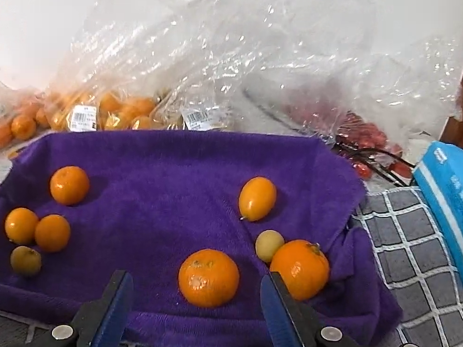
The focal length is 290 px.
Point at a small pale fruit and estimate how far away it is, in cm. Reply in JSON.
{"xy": [269, 245], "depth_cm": 21.5}
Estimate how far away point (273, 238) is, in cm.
21.7
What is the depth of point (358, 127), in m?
0.313
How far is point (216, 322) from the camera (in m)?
0.162
